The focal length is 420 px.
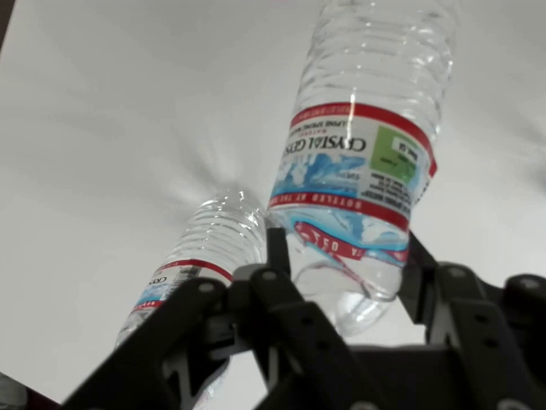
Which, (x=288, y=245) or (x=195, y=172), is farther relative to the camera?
(x=195, y=172)

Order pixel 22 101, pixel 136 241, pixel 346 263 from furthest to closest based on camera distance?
1. pixel 136 241
2. pixel 22 101
3. pixel 346 263

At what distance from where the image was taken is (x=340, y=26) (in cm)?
16.9

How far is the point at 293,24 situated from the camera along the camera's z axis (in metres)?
0.28

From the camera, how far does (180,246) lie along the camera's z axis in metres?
0.28

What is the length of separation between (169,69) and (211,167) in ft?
0.27

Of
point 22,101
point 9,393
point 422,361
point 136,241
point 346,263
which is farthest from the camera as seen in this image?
point 9,393

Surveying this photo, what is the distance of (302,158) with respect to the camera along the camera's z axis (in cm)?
15.8

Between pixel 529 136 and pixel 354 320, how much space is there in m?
0.22

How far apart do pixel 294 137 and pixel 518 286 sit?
9.2 cm

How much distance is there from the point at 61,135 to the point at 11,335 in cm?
30.9

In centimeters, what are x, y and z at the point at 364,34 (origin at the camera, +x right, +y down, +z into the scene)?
(3.5, -6.6, 16.4)

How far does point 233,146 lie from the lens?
329 millimetres

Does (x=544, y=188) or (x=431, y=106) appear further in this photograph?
(x=544, y=188)

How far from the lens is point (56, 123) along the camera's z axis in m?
0.34

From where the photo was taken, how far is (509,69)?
0.27 metres

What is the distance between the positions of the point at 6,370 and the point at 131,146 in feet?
1.37

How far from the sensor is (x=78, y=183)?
0.37 m

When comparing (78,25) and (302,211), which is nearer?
(302,211)

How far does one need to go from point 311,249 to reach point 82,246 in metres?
0.33

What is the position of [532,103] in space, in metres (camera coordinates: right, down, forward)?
(0.171, -0.067, 0.280)

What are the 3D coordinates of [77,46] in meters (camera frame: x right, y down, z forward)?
(-0.144, -0.116, 0.304)

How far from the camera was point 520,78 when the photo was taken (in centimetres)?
27.4
